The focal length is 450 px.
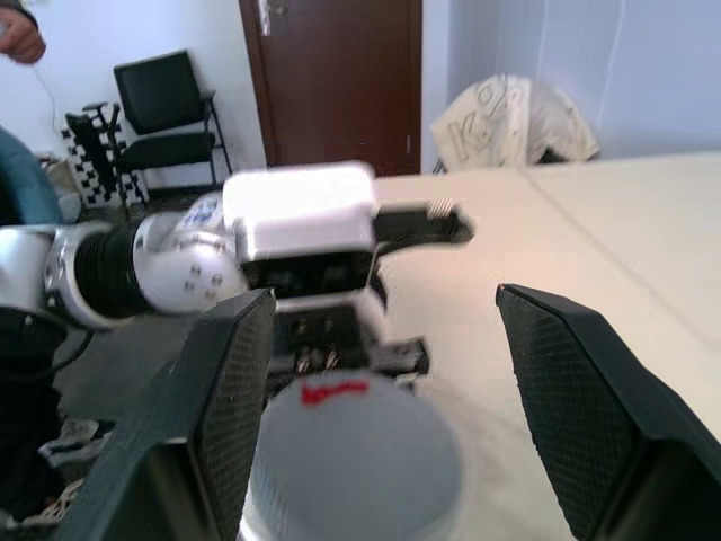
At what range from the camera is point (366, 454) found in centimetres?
10.6

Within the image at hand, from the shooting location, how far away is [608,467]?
0.201 ft

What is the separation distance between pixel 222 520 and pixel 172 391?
21mm

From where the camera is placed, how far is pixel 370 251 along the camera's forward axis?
0.450 feet

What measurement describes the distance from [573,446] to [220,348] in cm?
5.8

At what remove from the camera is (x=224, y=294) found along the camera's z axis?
0.812ft

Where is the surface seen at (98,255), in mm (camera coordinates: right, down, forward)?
(-143, -6, 247)

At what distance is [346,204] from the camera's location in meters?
0.135

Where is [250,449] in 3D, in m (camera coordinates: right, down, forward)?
(-0.018, 0.033, 0.079)

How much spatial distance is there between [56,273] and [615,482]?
0.279m

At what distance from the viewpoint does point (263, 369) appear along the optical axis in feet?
0.302

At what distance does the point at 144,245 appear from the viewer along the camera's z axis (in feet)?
0.795

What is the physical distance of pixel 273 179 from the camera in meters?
0.136

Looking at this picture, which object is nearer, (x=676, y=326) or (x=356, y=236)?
(x=356, y=236)

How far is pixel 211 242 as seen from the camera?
0.238 m

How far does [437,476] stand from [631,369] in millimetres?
55

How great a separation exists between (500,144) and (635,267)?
847 mm

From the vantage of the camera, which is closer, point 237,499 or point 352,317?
point 237,499

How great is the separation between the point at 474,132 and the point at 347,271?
1.303m

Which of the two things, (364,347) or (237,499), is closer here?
(237,499)

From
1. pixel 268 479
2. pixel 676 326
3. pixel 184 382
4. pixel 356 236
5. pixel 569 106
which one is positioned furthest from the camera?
pixel 569 106

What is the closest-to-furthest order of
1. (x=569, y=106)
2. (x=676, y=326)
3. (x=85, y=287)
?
(x=85, y=287)
(x=676, y=326)
(x=569, y=106)

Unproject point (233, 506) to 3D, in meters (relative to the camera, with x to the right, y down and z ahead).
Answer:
(-0.019, 0.038, 0.069)
